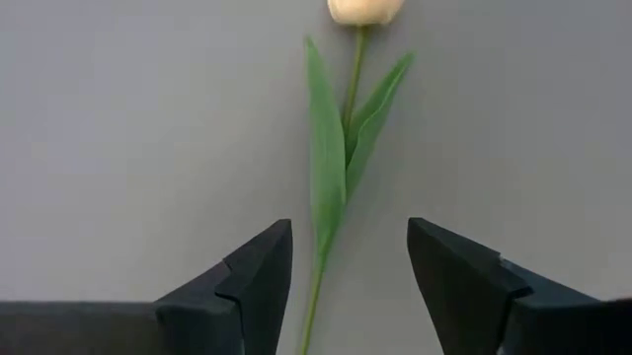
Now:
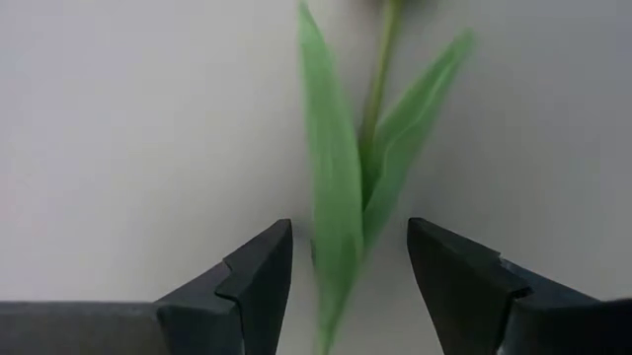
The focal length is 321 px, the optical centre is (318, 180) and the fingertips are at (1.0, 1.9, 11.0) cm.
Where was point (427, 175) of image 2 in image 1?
[390, 165]
